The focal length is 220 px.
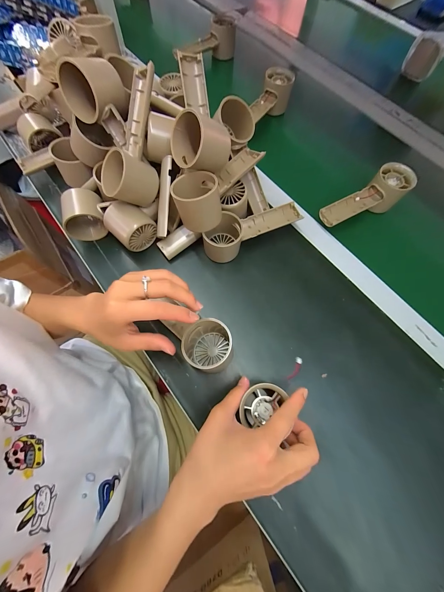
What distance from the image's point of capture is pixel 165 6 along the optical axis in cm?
73.7

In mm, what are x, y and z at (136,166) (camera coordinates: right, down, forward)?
(-109, -165, 279)

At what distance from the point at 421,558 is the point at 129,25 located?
131.9cm

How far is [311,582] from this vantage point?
0.736ft

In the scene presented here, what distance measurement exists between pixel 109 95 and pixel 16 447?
41.3cm

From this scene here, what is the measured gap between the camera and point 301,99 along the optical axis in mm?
481

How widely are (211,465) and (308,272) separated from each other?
10.84 inches

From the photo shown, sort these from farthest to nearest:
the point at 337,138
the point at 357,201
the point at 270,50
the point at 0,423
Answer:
the point at 270,50 → the point at 337,138 → the point at 357,201 → the point at 0,423

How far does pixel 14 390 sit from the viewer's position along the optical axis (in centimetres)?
20.0

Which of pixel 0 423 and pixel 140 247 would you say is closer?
pixel 0 423

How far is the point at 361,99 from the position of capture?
0.507 meters

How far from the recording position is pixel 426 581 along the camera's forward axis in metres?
0.227

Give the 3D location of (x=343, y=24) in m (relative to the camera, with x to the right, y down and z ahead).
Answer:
(0.401, -0.894, 0.720)

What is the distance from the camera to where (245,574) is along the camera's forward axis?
22.2 centimetres

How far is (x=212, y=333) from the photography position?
30.5 centimetres

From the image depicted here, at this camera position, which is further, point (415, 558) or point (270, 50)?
point (270, 50)

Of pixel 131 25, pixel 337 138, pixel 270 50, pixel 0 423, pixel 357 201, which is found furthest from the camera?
pixel 131 25

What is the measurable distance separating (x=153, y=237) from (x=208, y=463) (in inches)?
11.58

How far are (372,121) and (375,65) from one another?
47.9 centimetres

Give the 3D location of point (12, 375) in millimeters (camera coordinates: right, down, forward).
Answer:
(-195, 75, 204)

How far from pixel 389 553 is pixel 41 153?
28.21 inches

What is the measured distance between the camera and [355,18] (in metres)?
0.717

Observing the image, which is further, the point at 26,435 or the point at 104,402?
the point at 104,402
